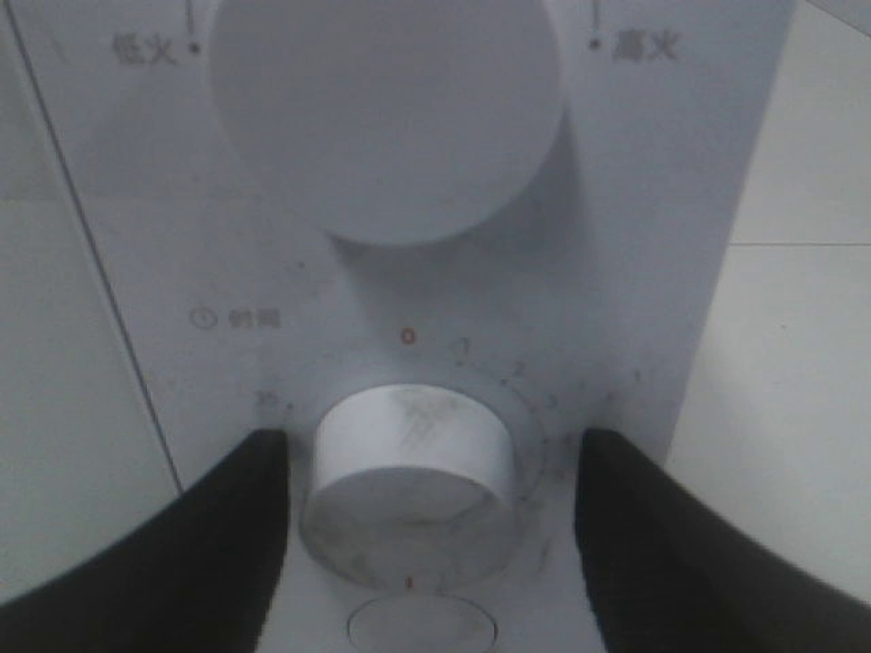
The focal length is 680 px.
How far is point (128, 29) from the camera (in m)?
0.084
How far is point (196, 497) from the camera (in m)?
0.090
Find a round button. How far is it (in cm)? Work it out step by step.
Pixel: (391, 121)
Edge pixels: (222, 122), (557, 122)
Apparent size = 557 − 222 = 335 px
Real size ≈ 3.6 cm
Depth = focal length × real size ÷ apparent size = 680 × 3.6 ÷ 335 = 7.3 cm
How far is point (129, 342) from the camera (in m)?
0.114
